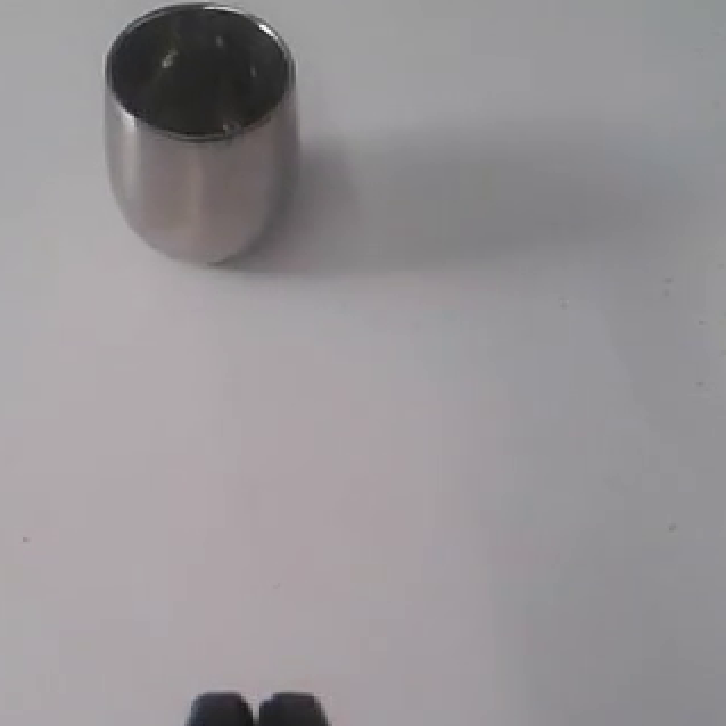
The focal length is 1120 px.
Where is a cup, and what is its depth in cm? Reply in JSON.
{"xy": [199, 73], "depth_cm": 42.6}
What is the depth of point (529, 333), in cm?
43.9
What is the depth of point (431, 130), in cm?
48.8
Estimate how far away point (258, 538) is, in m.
0.396
